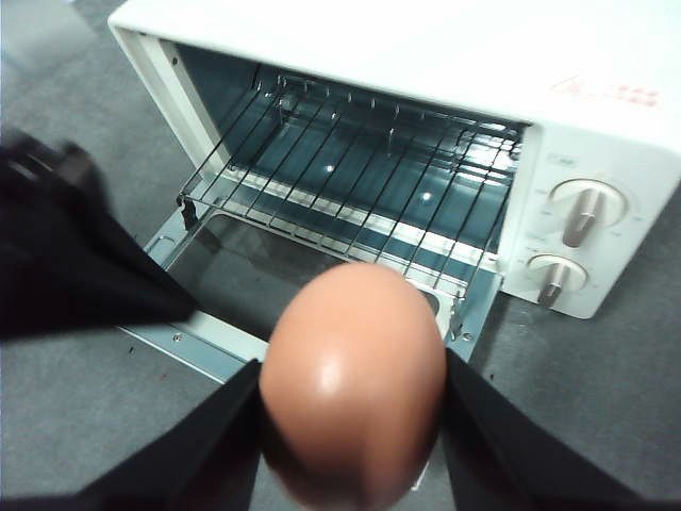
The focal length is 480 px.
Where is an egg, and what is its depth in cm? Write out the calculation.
Position in the image: (353, 372)
Opposite edges: (259, 384), (443, 388)
Apparent size = sqrt((443 - 259)^2 + (388 - 384)^2) = 184 px
Actual size ≈ 3.9 cm
Depth = focal length * actual size / apparent size = 480 * 3.9 / 184 = 10.2 cm
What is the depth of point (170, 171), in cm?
52.3
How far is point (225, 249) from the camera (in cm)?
45.9
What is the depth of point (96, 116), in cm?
58.7
